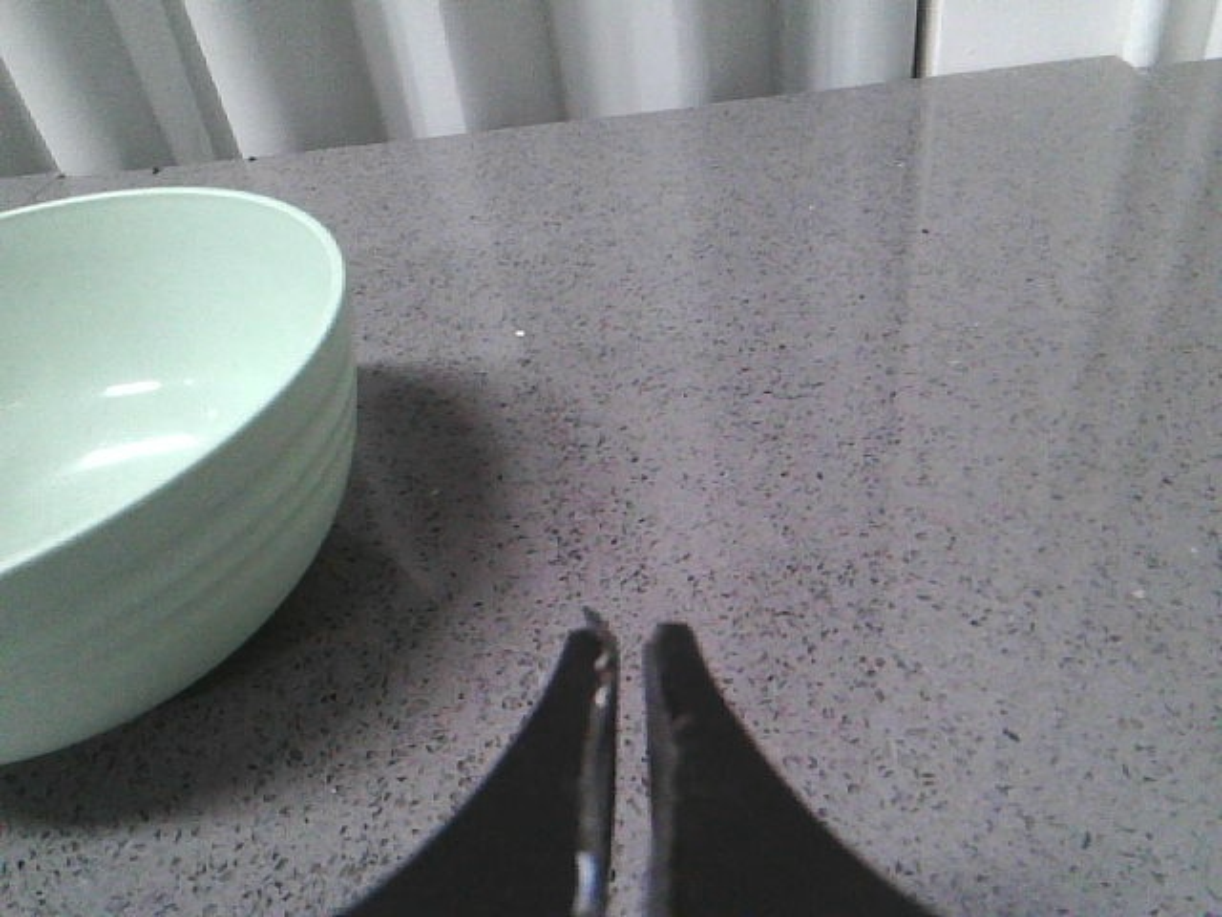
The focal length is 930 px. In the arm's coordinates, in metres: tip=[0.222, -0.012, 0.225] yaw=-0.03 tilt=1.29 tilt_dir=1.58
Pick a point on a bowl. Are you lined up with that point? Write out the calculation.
Bowl: at (134, 440)
Where the gripper would land if lowered vertically: below the image
Gap right in the image ≈ -0.183 m
Gap up in the image ≈ 0.198 m
Image right, in the arm's axes = (cos(yaw), sin(yaw)) = (cos(-0.03), sin(-0.03)) = (1.000, -0.030)
Image up, in the arm's axes = (-sin(yaw), cos(yaw)) = (0.030, 1.000)
Move = gap right * image right + gap up * image up = -0.183 * (1.000, -0.030) + 0.198 * (0.030, 1.000) = (-0.177, 0.203) m
New position = tip + move = (0.222, -0.012) + (-0.177, 0.203) = (0.045, 0.191) m
Length of the move = sqrt((-0.177)^2 + 0.203^2) = 0.269 m
Lined up (within 0.02 m)? 0.269 >= 0.02, so no
